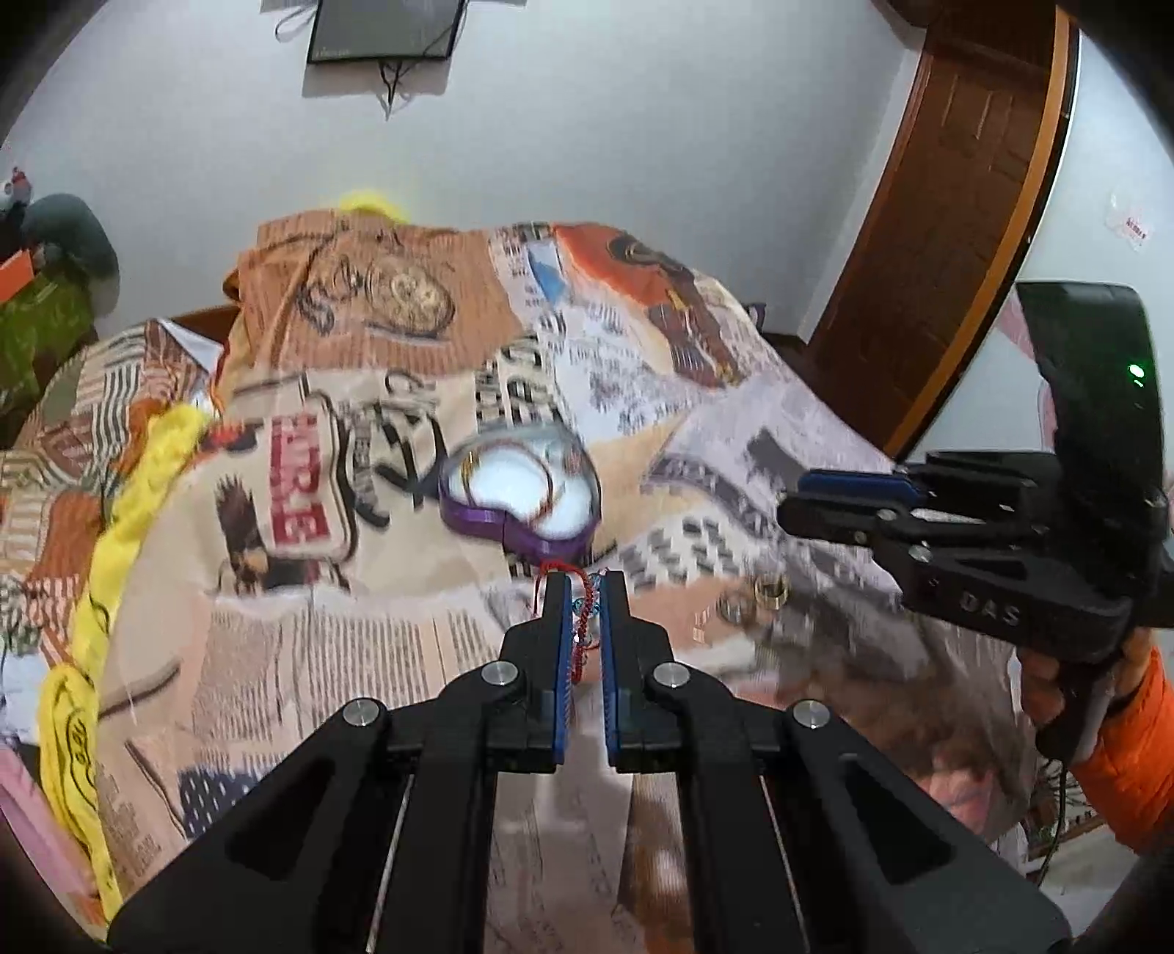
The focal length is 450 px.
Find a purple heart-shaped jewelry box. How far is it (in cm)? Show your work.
Pixel: (519, 496)
Edge pixels: (438, 493), (601, 493)
Apparent size = 601 - 438 = 163 px
True size ≈ 9.9 cm
Depth = focal length * true size / apparent size = 450 * 9.9 / 163 = 27.3 cm
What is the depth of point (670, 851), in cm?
11.8
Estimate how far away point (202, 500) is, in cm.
21.1
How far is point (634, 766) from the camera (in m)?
0.066
